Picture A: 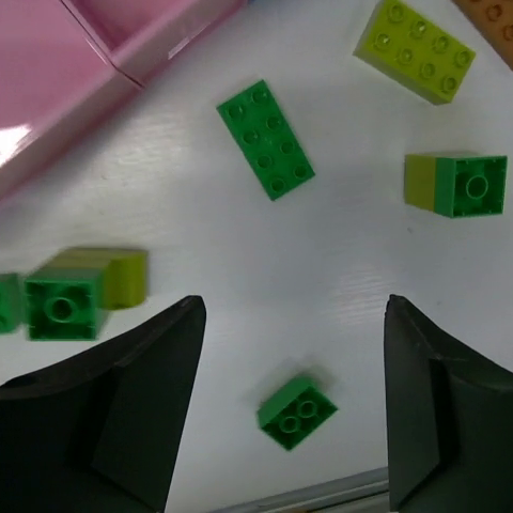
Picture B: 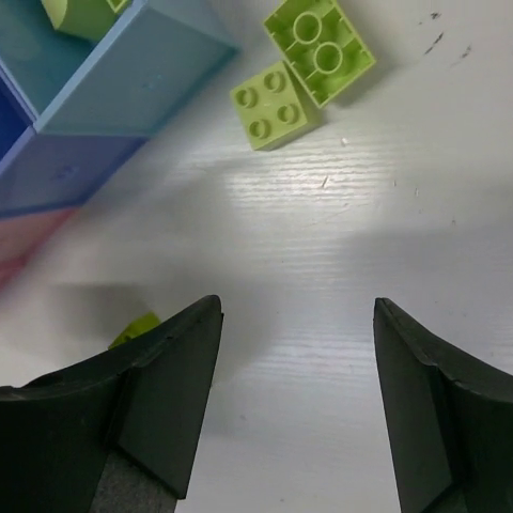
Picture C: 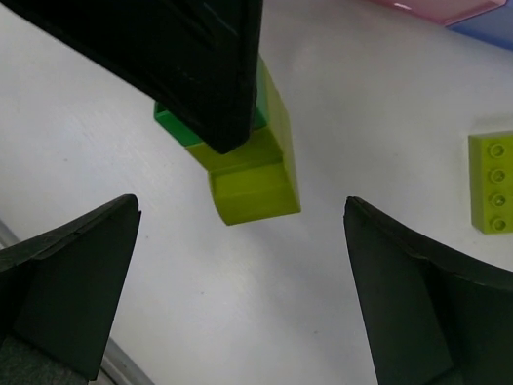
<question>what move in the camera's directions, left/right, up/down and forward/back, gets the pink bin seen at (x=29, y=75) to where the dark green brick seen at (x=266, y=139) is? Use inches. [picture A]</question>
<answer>right by 4.9in, down by 1.1in, forward by 1.0in</answer>
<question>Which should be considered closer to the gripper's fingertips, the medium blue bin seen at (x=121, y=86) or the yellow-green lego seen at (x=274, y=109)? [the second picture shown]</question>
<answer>the yellow-green lego</answer>
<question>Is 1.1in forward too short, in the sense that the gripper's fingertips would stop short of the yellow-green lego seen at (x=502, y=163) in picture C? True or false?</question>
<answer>true</answer>
